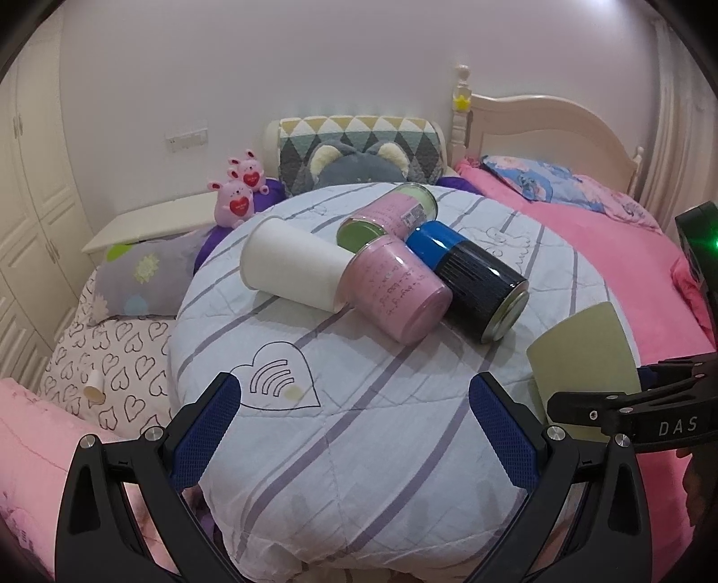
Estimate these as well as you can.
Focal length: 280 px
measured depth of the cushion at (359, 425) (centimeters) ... 16.3
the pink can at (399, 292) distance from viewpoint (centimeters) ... 19.0
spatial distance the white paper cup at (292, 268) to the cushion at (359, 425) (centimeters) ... 12.8
